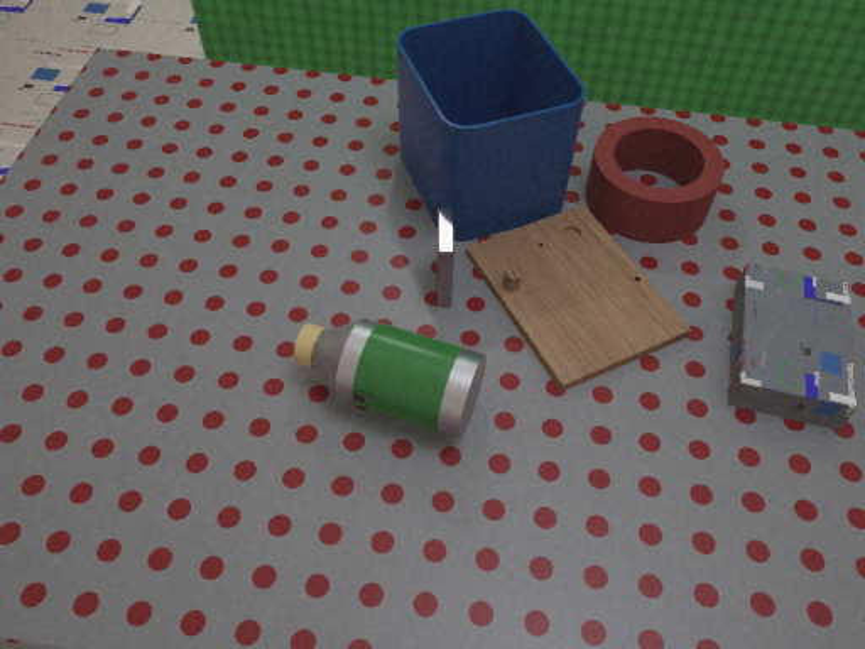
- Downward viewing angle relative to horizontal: 53 degrees
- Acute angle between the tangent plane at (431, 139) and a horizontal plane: 90 degrees
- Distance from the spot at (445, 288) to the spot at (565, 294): 97 millimeters
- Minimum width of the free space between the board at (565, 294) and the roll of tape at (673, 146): 7 millimeters
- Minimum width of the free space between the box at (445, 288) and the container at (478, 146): 29 millimeters
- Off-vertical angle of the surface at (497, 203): 0 degrees
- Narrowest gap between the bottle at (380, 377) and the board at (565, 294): 51 millimeters
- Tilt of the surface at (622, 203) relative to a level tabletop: 90 degrees
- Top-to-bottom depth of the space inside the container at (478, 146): 117 millimeters
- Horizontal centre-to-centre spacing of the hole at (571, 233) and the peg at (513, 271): 80 millimeters
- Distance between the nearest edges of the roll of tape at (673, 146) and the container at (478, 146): 21 millimeters
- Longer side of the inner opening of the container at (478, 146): 133 millimeters
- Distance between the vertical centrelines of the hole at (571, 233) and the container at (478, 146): 108 millimeters
